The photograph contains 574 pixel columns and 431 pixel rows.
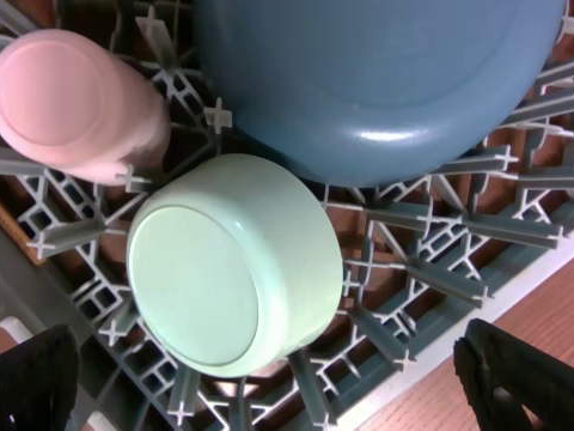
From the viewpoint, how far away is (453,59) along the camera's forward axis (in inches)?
7.52

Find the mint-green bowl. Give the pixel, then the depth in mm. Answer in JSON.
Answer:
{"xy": [236, 266], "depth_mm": 168}

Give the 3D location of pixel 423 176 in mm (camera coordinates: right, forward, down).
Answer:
(97, 282, -28)

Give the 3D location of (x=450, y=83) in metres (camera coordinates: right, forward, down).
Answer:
(0.079, 0.194, -0.065)

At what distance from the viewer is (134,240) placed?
0.190 metres

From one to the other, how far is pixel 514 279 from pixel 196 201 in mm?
239

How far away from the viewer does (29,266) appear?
0.238 m

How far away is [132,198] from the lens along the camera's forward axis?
259 mm

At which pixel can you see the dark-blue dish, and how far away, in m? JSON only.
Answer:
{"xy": [385, 72], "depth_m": 0.188}

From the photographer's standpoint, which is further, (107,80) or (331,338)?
(331,338)

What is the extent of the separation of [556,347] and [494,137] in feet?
0.591

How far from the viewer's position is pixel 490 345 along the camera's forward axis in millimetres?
86

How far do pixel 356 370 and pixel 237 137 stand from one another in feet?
0.622

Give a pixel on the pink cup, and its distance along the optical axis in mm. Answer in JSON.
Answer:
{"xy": [74, 107], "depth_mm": 157}

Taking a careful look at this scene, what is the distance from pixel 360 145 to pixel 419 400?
22.9 centimetres

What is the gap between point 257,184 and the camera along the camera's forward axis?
0.589 feet

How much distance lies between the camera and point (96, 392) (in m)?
0.224

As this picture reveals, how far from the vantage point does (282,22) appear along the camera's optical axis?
18.3cm

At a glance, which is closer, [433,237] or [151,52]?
[151,52]

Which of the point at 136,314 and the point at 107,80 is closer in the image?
the point at 107,80
